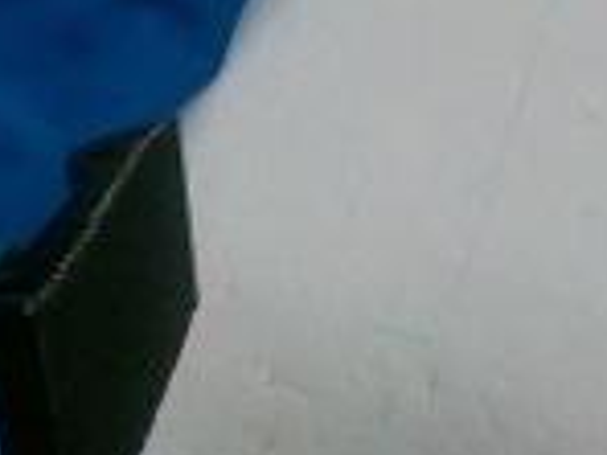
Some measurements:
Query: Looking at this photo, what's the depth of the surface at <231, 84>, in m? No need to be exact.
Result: 0.20 m.
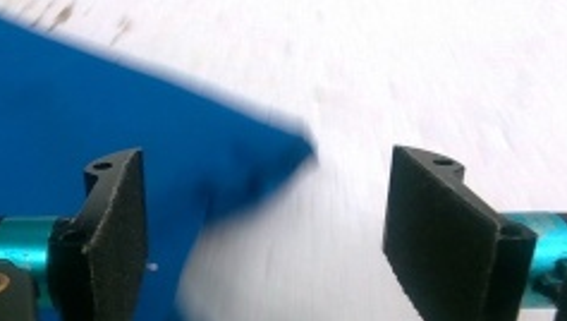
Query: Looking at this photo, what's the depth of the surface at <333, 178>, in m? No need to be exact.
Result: 0.18 m.
